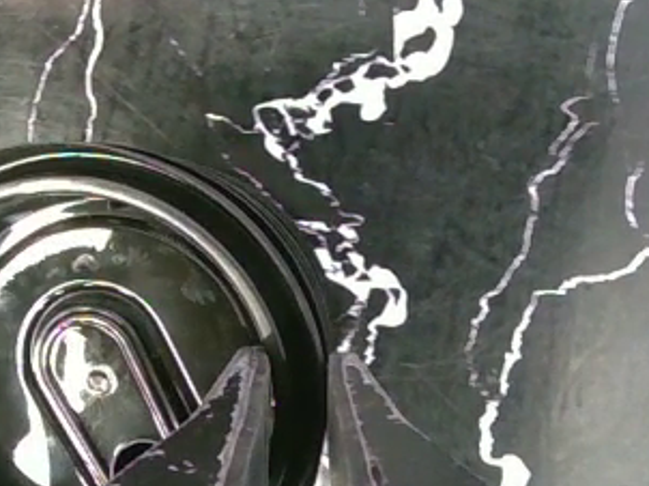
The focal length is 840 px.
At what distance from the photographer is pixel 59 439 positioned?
0.158 metres

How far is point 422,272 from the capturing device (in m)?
0.234

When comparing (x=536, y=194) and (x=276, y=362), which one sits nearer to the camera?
(x=276, y=362)

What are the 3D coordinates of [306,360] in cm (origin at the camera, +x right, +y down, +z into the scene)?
(-0.3, 1.9, 13.7)

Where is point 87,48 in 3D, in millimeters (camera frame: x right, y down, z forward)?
(-66, -54, 232)

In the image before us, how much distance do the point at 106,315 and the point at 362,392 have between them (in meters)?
0.058

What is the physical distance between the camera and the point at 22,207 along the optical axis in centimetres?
14.0

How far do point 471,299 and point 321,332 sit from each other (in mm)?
100

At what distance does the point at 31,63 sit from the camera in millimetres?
233

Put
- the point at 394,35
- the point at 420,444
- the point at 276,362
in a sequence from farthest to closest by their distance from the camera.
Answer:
the point at 394,35
the point at 276,362
the point at 420,444

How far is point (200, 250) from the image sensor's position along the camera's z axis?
13.6 centimetres

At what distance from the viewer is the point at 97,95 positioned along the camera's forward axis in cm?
23.3

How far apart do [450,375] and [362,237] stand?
0.151ft

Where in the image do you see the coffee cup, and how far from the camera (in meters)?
[20, 360], 0.158 meters

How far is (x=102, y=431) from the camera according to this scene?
159mm

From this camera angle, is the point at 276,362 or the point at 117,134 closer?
the point at 276,362

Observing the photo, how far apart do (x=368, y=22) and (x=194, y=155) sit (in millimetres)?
59

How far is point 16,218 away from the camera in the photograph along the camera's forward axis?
0.143 m
